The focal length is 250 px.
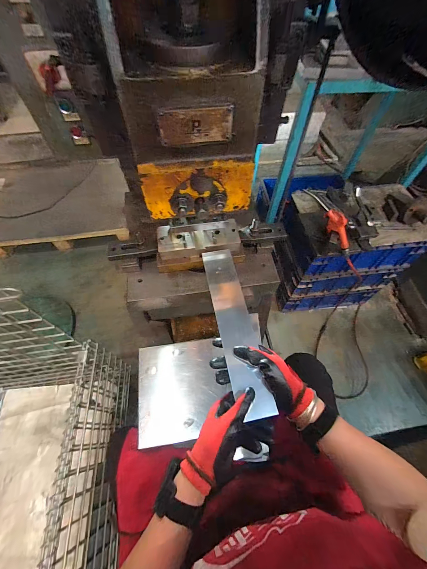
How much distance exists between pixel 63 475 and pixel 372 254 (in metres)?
1.133

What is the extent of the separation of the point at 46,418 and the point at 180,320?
607 millimetres

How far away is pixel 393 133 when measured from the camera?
211.5 cm

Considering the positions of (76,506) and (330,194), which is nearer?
(76,506)

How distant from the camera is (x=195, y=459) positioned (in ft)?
1.093

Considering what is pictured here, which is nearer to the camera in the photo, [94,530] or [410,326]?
[94,530]

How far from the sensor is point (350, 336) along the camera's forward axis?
117.1 centimetres

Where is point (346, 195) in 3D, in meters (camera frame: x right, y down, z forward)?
(0.516, -0.344, 0.952)

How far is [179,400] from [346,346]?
88.6 cm

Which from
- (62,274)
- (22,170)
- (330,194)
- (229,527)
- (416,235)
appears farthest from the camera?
(22,170)

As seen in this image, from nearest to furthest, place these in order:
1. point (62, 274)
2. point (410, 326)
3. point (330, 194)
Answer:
point (330, 194), point (410, 326), point (62, 274)

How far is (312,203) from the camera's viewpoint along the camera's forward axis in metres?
0.958

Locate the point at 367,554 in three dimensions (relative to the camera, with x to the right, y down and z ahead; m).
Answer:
(0.128, 0.225, 0.205)

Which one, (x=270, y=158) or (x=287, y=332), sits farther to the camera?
(x=270, y=158)

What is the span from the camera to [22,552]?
0.716 meters

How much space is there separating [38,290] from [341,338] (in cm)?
153.9

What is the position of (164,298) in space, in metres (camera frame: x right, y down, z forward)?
(-0.113, 0.032, 0.572)

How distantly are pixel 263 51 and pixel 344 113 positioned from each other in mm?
2359

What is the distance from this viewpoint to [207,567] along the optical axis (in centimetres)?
23.8

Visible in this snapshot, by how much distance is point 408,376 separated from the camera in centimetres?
107.6

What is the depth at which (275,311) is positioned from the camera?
1257 mm

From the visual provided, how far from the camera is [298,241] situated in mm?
958

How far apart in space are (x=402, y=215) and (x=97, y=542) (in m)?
1.376
